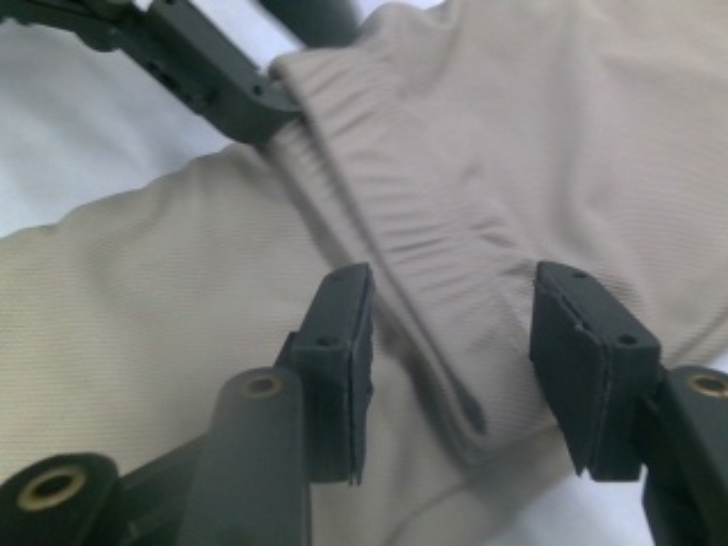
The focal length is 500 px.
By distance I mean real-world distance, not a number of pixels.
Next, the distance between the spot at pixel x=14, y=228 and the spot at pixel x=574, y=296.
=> 15.2 centimetres.
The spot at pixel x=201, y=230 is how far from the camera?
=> 13.6 centimetres.
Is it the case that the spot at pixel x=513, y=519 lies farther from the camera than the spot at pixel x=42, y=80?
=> No.
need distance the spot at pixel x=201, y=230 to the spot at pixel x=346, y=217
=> 4.1 centimetres.
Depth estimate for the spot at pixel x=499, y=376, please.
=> 9.3 centimetres.
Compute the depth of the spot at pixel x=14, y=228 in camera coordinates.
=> 14.9 centimetres.
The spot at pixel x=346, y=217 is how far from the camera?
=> 12.4 centimetres.
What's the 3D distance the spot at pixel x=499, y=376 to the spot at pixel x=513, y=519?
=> 2.7 centimetres.
